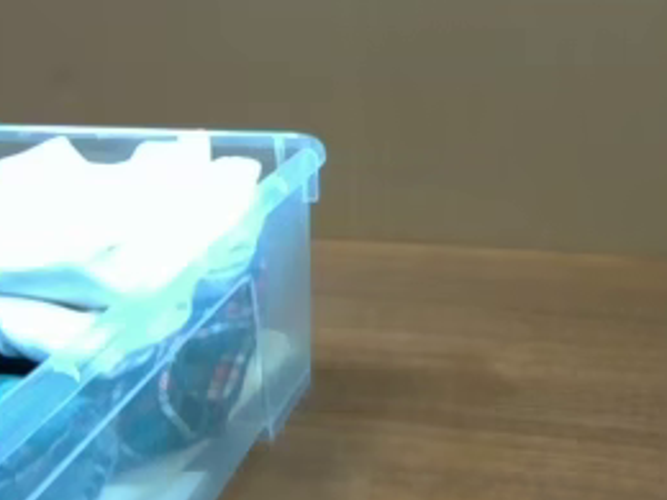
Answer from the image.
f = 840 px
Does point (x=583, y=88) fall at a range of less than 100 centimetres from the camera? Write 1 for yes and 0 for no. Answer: 1
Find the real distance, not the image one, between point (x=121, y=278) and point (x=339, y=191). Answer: 335 millimetres
